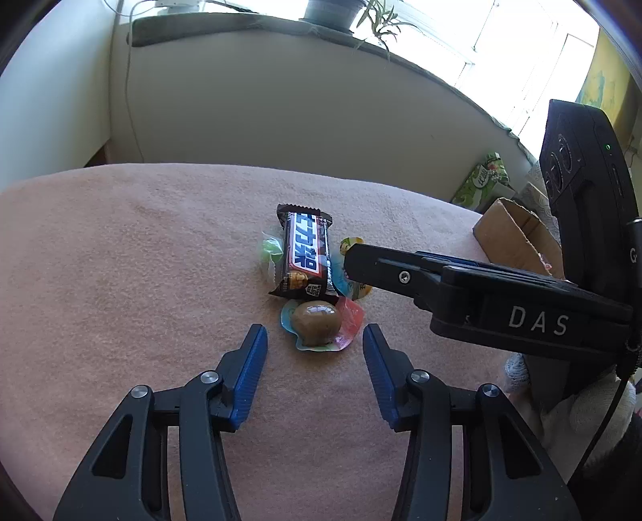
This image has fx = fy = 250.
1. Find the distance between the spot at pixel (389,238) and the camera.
approx. 21 centimeters
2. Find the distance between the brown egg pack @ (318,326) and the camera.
approx. 12 centimeters
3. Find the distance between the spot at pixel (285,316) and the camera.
approx. 13 centimeters
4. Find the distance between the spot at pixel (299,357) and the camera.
approx. 12 centimeters
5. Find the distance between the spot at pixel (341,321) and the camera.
approx. 13 centimeters
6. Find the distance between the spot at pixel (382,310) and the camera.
approx. 16 centimeters
